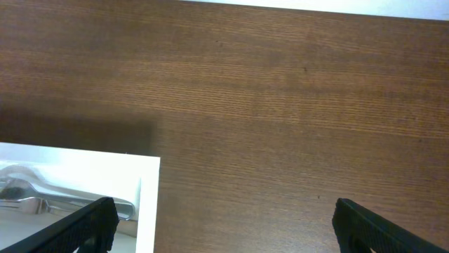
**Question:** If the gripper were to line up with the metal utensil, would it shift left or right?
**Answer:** Left.

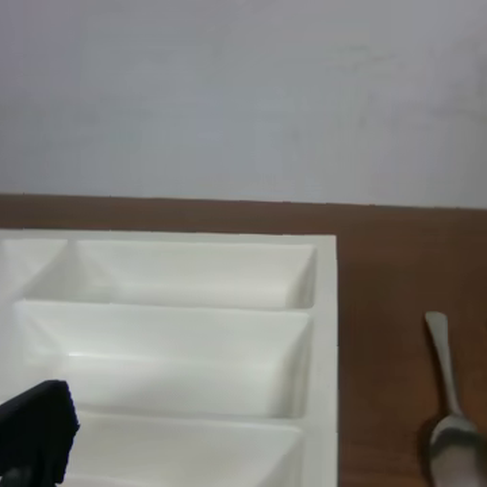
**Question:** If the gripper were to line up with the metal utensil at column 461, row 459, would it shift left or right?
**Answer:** Right.

